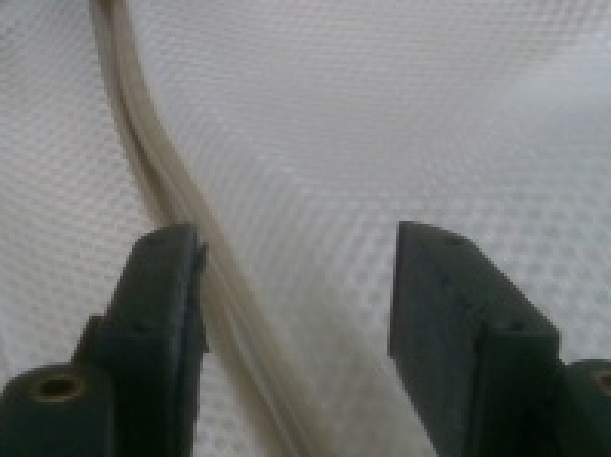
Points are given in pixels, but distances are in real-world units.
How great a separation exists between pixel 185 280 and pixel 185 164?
0.103m

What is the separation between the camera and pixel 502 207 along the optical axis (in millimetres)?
165

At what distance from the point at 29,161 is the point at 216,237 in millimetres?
66

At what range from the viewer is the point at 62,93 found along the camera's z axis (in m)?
0.202

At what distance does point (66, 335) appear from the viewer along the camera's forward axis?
16.4cm

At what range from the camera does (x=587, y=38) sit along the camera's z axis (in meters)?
0.206

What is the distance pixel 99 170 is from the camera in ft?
0.619

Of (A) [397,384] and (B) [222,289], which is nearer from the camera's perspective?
(A) [397,384]

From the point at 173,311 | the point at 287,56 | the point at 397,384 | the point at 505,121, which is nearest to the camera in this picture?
the point at 173,311

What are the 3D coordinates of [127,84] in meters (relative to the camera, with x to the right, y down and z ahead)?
(-0.055, -0.045, 0.203)

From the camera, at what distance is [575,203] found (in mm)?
161

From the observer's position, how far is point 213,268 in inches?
6.51

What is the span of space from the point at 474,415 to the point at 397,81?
140 millimetres

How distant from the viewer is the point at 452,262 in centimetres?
9.1

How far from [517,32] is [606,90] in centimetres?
3.4

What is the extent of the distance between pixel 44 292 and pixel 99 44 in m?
0.087

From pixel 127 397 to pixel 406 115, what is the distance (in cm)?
14.0

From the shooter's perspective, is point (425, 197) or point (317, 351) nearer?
point (317, 351)

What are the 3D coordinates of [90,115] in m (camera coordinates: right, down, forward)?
(-0.066, -0.035, 0.198)

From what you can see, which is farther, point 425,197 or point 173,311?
point 425,197

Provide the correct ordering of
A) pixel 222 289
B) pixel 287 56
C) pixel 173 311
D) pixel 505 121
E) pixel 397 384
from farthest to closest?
pixel 287 56 → pixel 505 121 → pixel 222 289 → pixel 397 384 → pixel 173 311

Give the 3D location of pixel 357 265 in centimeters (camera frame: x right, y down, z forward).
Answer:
(1.2, 0.9, 15.9)

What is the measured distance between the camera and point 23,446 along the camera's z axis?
0.057 metres
